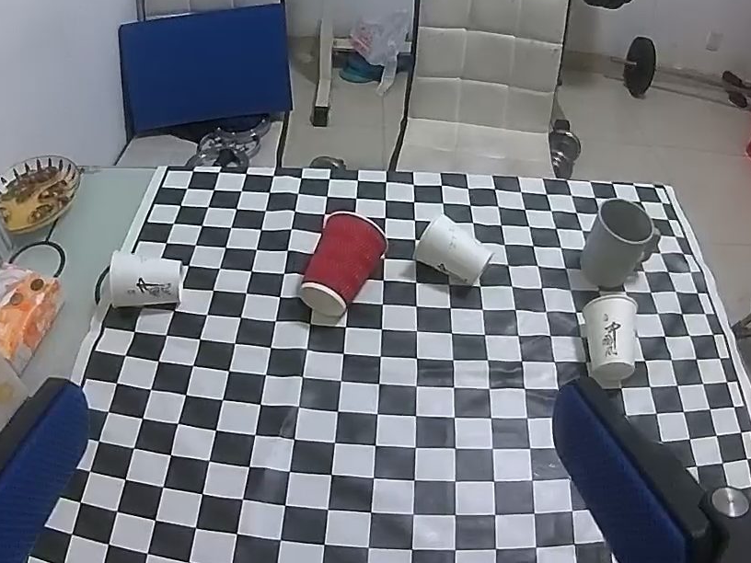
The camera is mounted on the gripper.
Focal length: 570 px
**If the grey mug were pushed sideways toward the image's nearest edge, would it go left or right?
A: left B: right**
B

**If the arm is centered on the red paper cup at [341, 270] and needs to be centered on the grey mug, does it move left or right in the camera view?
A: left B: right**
B

